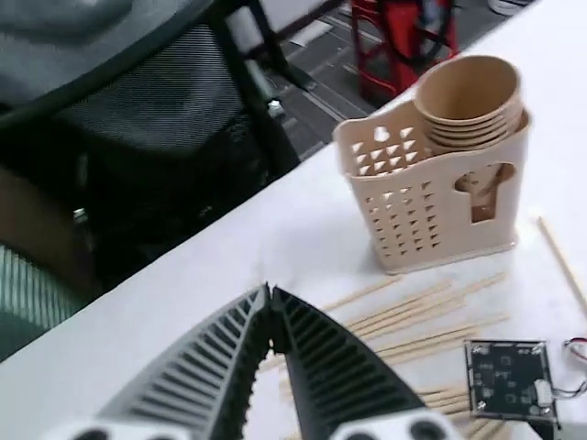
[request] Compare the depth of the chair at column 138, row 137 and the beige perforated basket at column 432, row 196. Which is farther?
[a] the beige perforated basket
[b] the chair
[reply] [b]
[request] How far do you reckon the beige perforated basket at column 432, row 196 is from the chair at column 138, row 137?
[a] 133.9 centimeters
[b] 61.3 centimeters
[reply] [b]
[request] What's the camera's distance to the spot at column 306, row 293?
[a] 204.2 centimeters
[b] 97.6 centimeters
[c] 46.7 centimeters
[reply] [c]
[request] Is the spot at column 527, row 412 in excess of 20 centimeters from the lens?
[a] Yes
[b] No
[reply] [a]
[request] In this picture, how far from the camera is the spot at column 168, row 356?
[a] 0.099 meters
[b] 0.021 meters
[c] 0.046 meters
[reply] [a]
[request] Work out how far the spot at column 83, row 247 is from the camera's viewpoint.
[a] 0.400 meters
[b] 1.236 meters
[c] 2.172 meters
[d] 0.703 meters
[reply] [b]
